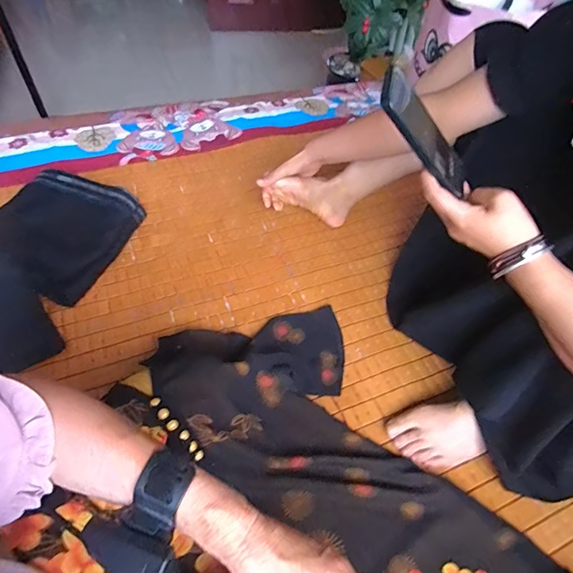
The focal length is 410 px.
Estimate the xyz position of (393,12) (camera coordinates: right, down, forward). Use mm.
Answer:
(469, -1201, 1795)

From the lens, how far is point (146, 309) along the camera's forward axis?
0.754 meters

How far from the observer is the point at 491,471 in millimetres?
619

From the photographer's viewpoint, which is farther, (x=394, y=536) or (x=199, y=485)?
(x=394, y=536)

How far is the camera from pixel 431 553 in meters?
0.544

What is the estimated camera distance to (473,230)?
44.3 cm

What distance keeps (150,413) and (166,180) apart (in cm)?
64.8

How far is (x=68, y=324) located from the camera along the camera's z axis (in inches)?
28.45

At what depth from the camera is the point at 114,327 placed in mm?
726

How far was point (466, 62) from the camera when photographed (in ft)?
2.142

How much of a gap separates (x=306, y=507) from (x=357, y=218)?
61.7 centimetres

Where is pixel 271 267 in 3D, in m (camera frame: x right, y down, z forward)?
(-0.030, -0.040, 0.842)

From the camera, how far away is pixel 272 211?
94.1 centimetres

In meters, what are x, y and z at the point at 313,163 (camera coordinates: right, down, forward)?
(0.053, -0.241, 0.801)

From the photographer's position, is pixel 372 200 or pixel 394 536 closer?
pixel 394 536

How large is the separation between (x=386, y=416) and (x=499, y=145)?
0.461m

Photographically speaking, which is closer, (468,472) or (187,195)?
(468,472)

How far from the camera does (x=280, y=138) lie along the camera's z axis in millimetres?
1121

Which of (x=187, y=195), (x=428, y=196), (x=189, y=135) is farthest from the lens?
(x=189, y=135)

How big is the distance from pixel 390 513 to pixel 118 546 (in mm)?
401

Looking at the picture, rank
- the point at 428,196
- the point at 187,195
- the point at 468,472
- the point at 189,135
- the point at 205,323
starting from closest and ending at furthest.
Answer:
the point at 428,196 → the point at 468,472 → the point at 205,323 → the point at 187,195 → the point at 189,135

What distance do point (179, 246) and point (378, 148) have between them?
0.444m

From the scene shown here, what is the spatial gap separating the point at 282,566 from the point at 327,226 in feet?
2.412
